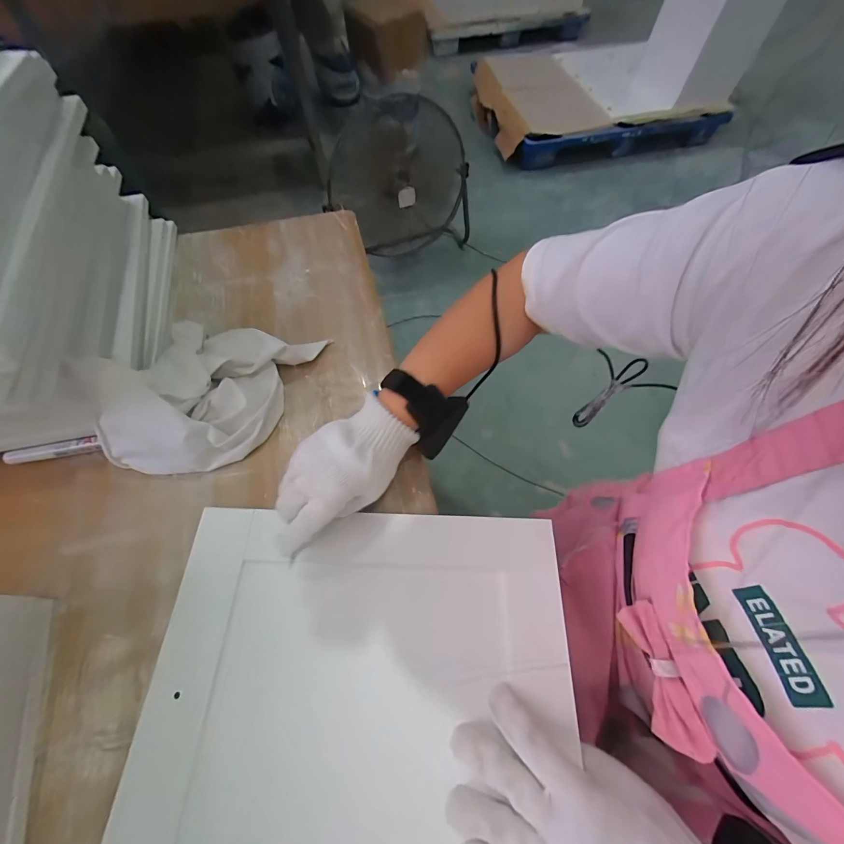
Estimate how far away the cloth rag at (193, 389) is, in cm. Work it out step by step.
Edge pixels: (85, 371), (322, 351)
Actual size ≈ 25.4 cm
Apparent size = √((322 − 85)² + (371 − 351)²) = 238 px
Focal length ≈ 370 px
Distance from the camera = focal length × actual size / apparent size = 370 × 25.4 / 238 = 39.5 cm
